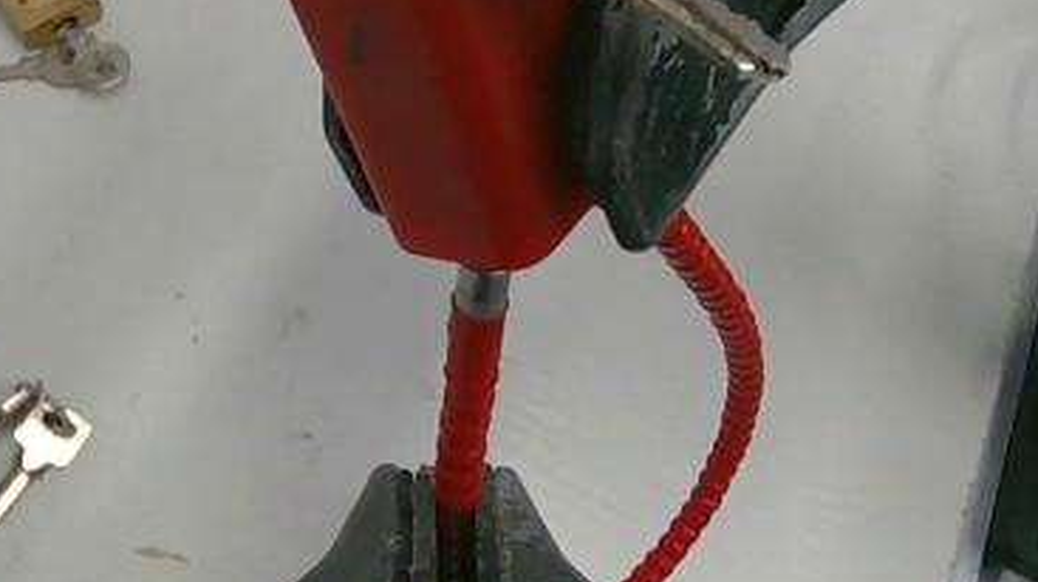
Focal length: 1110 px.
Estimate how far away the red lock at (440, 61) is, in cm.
9.1
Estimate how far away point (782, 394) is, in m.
0.392
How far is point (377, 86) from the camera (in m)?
0.088
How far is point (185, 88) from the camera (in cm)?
39.6
